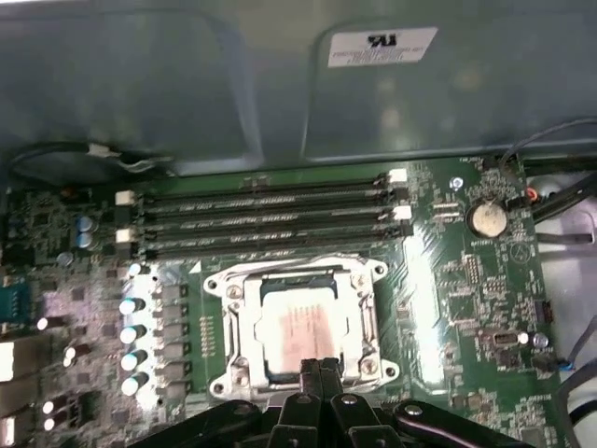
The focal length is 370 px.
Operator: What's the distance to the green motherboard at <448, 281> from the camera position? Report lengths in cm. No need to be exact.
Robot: ~21 cm
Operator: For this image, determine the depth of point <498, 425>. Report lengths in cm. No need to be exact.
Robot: ~20 cm
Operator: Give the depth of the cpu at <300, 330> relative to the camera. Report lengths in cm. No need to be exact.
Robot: ~20 cm
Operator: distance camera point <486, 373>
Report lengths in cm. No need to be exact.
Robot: ~21 cm
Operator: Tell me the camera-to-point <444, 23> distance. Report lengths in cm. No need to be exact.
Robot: ~10 cm
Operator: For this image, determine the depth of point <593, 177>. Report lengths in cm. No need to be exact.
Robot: ~23 cm
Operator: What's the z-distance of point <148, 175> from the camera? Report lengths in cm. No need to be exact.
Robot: ~21 cm
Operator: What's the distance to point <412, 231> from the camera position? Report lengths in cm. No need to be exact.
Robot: ~21 cm
